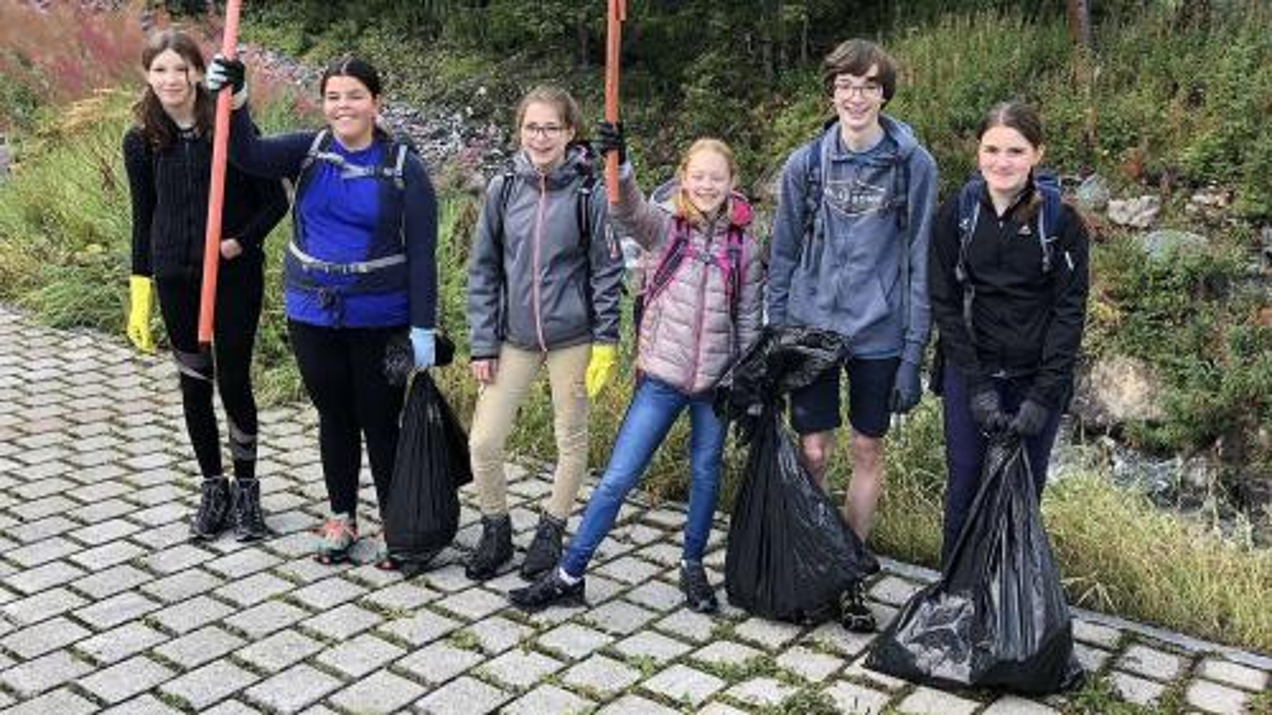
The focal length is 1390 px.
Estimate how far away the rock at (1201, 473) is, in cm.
750.4
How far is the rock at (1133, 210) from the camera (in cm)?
903.9
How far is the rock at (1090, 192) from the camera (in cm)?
927.3
